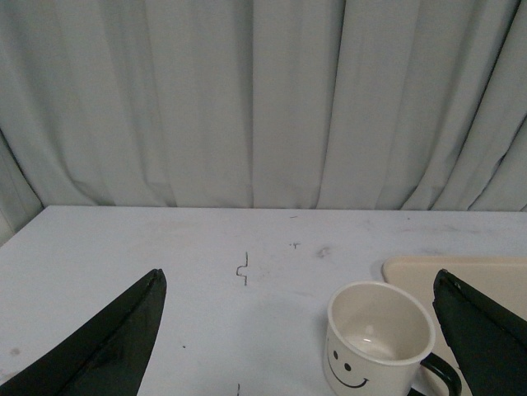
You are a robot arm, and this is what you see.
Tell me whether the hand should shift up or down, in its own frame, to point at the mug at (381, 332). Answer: down
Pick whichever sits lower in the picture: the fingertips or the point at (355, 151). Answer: the fingertips
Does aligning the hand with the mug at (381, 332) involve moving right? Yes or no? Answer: yes
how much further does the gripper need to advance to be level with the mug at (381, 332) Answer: roughly 6.7 inches
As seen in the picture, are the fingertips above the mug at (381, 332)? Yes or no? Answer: yes
